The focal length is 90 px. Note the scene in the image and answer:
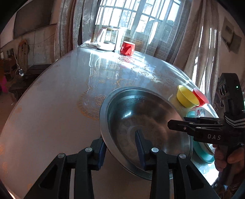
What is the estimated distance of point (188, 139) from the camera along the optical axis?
0.139m

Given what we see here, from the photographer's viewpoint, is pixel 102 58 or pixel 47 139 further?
pixel 102 58

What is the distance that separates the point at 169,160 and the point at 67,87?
270 millimetres

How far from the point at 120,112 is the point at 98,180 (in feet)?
0.408

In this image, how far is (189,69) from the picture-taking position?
2.676ft

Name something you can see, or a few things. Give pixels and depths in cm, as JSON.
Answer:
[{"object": "table", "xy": [53, 107], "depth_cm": 17.2}]

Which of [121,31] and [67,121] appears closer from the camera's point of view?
[67,121]

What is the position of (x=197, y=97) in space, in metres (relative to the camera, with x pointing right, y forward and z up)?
(0.330, 0.313, 0.040)

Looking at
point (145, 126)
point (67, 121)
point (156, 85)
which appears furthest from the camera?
point (156, 85)

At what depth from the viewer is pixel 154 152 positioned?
0.074m

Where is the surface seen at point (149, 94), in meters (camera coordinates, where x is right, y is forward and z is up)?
(0.059, 0.195, 0.026)

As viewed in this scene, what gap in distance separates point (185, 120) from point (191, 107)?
6.66 inches

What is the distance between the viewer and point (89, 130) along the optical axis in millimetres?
162

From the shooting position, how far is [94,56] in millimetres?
422

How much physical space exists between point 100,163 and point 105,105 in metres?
0.082

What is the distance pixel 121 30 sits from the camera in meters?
0.772

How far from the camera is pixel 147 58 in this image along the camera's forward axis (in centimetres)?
62.8

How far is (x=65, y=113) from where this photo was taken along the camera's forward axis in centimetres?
17.1
